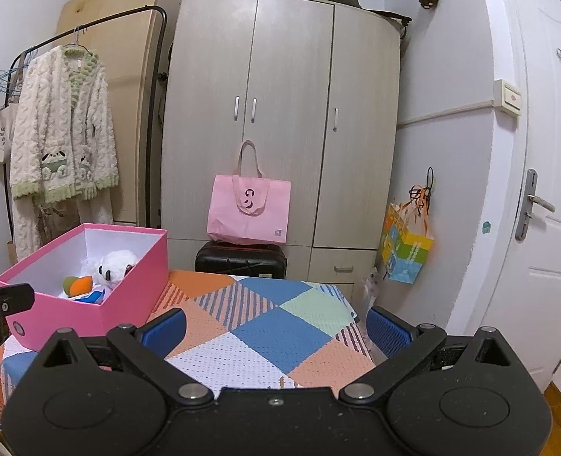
Measure the straight-line distance from point column 106, row 177 to point column 344, row 105. Report lengths in centimeters. Just the number.
108.9

Measure the straight-line distance from point column 73, row 69 to point column 364, row 153. Report lengths in centimeters. Just the number.
132.3

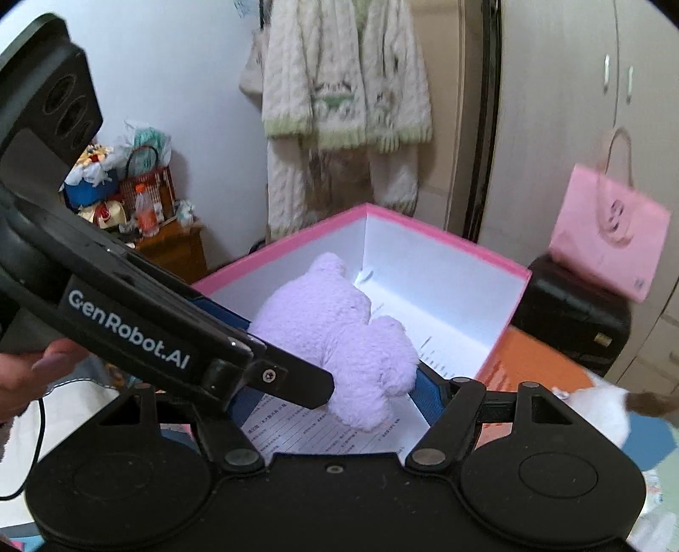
Measure the straight-line distance from point column 368, row 179 to point column 467, row 163. Report lengths in centimeters. Just the number.
41.7

Measure the straight-line distance from point column 447, row 429 to point column 340, row 192. Report lengths in centimeters. Just the number.
139.6

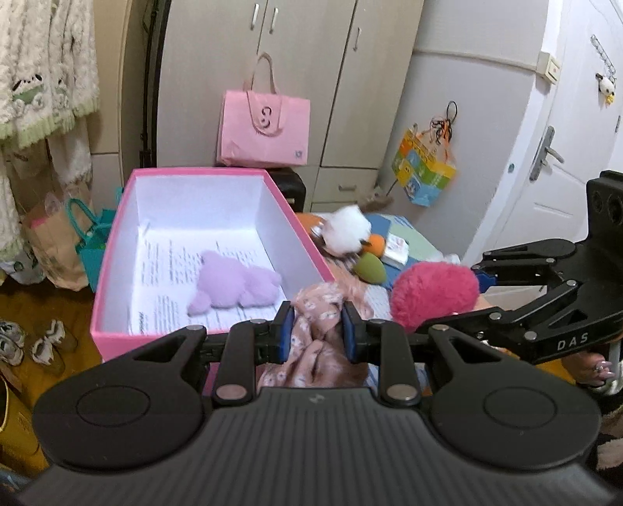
Measure the straight-line distance from point column 390, row 40 to point column 395, row 86. Report lengths in centimeters. Just the number.
22.9

Measure the straight-line distance from point column 507, row 138 to point column 495, row 38. Report lengths in centimeters. Just the number.
39.2

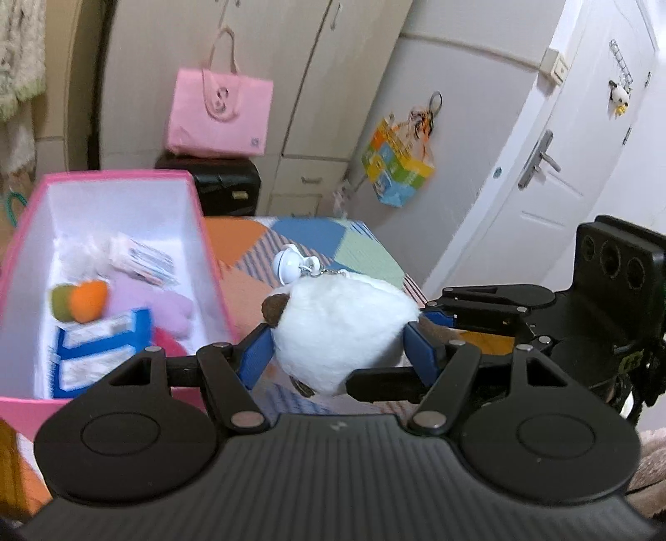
Measure the straight-line distance from point column 396, row 240 to point column 76, row 232. Report lengths in centimeters. Just the number.
103.1

Measure the straight-line distance from point column 493, row 147 to point column 492, row 432. Report lengths in centimeters. Just the number.
91.5

